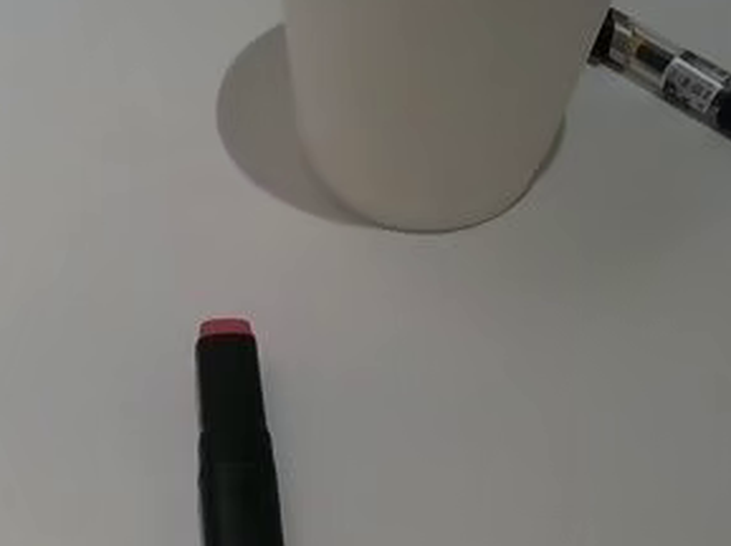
Camera-to-pen at (239, 524) range?
[1] 17.2cm
[2] 8.4cm
Answer:
[1]
Please report the distance between the lens and the surface at (206, 281).
[1] 11.1cm
[2] 23.3cm
Answer:
[2]
Estimate depth: the surface at (443, 248).
[1] 106.3cm
[2] 51.2cm
[3] 24.6cm
[4] 220.8cm
Answer:
[3]
What depth does the camera see the surface at (180, 297) at?
[1] 22.9cm
[2] 7.4cm
[3] 40.5cm
[4] 13.0cm
Answer:
[1]
